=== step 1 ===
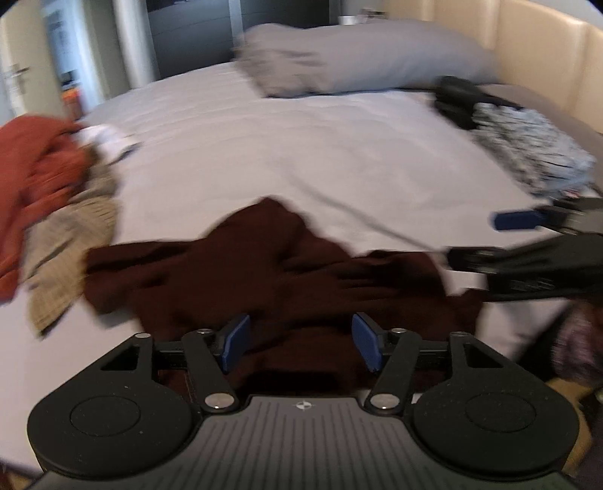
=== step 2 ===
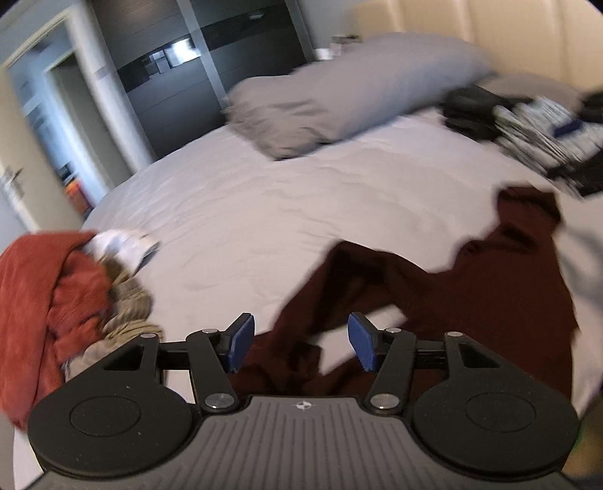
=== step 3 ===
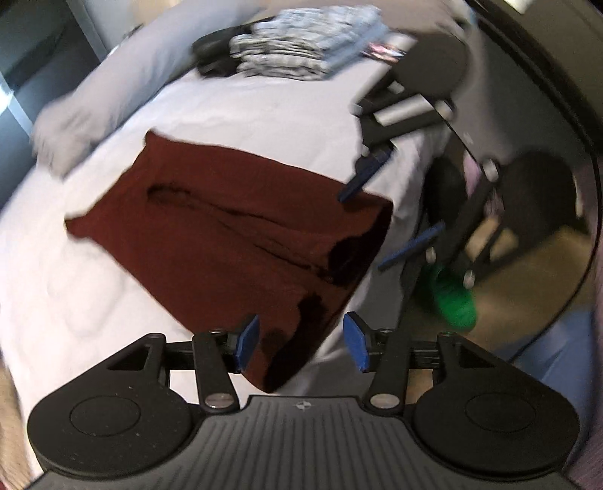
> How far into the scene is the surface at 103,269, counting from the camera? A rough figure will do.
approximately 29 cm
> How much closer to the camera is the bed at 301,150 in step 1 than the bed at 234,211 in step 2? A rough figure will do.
10 cm
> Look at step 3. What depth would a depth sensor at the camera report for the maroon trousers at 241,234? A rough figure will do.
approximately 22 cm
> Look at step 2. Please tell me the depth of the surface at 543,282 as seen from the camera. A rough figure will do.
approximately 25 cm
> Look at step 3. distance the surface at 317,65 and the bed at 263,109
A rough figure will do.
approximately 12 cm
